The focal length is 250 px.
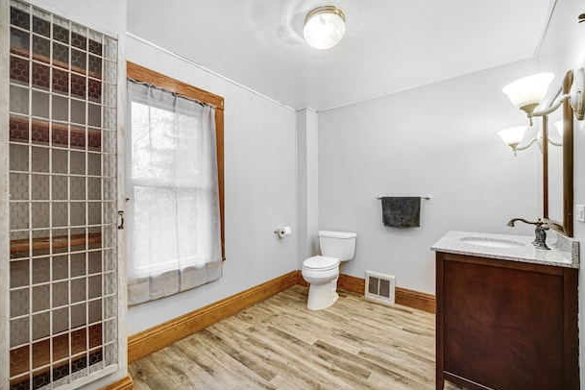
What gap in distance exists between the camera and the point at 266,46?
1849 millimetres

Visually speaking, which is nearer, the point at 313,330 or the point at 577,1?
the point at 577,1

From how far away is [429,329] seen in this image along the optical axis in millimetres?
2078

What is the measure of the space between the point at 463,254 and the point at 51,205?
2.03 m

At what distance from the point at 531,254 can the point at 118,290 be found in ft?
6.89

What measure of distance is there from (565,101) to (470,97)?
103cm

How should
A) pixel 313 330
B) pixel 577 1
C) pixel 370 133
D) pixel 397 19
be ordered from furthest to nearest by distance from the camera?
pixel 370 133, pixel 313 330, pixel 397 19, pixel 577 1

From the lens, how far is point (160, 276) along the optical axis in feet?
5.85

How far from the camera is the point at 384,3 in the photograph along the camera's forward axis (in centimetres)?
146

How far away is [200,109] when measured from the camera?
207 cm

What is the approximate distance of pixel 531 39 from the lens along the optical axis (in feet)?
5.97

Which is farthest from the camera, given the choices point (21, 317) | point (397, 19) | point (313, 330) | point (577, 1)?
point (313, 330)

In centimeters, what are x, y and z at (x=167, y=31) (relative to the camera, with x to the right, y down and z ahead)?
(-85, -111, 166)

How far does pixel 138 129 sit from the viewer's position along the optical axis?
1689mm

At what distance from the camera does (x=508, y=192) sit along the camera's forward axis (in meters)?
2.09

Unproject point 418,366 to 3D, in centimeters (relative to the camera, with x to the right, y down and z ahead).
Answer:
(82, 112, 162)

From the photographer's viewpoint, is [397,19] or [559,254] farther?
[397,19]

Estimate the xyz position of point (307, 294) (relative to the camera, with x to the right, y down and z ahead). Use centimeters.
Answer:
(17, 114, 282)

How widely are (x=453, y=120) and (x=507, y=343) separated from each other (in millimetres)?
1860

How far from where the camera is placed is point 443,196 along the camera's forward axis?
7.84 feet

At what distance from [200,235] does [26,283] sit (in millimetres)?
1056

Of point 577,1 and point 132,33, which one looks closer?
point 577,1

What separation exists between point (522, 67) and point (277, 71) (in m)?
2.02
